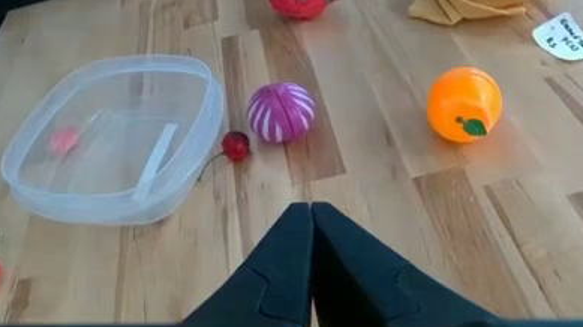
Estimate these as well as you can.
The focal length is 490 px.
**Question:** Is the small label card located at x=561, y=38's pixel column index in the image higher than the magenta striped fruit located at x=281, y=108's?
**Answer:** Yes

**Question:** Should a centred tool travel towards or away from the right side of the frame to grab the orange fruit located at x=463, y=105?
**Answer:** Towards

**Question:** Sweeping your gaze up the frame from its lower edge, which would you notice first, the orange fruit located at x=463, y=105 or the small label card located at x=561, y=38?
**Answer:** The orange fruit

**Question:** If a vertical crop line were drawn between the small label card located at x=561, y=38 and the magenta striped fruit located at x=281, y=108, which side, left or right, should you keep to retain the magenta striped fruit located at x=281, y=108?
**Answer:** Left

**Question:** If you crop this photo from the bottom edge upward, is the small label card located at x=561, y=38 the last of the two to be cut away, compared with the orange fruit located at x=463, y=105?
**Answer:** Yes

